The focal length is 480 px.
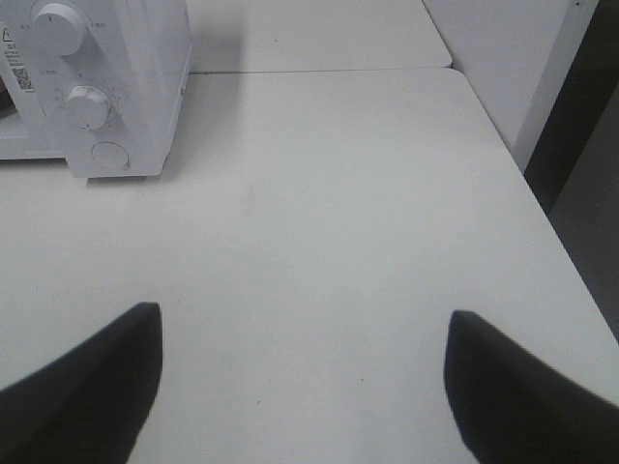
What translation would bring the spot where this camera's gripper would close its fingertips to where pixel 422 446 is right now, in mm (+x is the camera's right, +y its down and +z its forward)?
(78, 130, 218)

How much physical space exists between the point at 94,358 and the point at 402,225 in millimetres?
423

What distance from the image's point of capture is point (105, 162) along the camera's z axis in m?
0.505

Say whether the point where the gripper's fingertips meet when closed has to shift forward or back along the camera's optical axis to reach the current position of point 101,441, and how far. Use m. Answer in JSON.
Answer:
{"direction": "back", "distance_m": 0.035}

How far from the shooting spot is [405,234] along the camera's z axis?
47.9 centimetres

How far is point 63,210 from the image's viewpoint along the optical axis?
50.7 cm

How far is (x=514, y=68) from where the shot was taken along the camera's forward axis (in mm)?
572

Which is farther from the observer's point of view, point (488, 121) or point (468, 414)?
point (488, 121)

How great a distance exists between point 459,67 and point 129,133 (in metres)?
0.494

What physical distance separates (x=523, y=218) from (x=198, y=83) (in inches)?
18.05

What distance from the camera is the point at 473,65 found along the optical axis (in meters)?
0.683

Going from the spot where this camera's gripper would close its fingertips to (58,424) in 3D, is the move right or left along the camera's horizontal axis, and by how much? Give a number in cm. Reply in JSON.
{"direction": "left", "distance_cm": 3.5}

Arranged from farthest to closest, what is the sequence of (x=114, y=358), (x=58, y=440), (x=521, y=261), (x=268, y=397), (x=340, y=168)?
(x=340, y=168)
(x=521, y=261)
(x=268, y=397)
(x=114, y=358)
(x=58, y=440)

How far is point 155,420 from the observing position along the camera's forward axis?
1.158 feet

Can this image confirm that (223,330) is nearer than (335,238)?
Yes

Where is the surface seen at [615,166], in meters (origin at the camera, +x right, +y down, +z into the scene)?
(0.597, -0.091, 0.954)

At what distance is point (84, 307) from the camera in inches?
16.58

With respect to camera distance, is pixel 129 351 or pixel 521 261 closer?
pixel 129 351

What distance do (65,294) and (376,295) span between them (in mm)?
275

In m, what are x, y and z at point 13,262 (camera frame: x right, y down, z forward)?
(-0.278, 0.046, 0.458)

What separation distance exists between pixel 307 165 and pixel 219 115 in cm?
15.4

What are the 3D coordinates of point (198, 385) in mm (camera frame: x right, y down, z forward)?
(-85, 131, 371)

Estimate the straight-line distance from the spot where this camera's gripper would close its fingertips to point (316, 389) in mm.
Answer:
267

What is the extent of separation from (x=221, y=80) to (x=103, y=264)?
339mm

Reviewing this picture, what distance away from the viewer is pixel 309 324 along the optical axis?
407mm

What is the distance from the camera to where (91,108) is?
0.442 meters

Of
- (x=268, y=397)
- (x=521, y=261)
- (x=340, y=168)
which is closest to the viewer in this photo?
(x=268, y=397)
